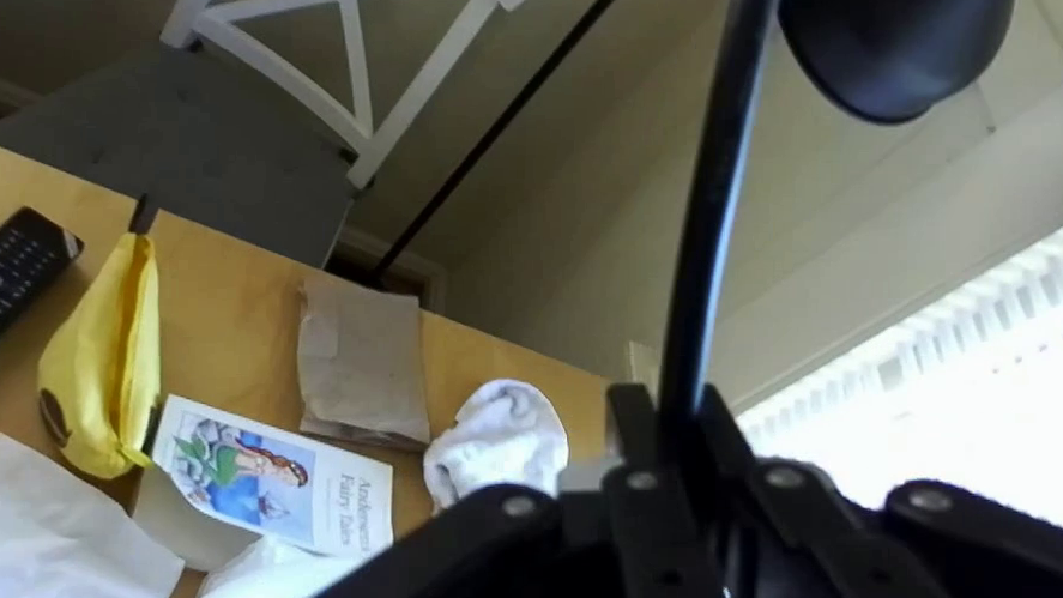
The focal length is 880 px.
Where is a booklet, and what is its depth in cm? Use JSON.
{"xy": [289, 487], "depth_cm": 69.5}
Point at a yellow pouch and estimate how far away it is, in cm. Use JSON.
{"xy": [97, 370], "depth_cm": 63.0}
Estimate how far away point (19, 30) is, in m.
1.546
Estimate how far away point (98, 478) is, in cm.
64.8
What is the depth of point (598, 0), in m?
1.391
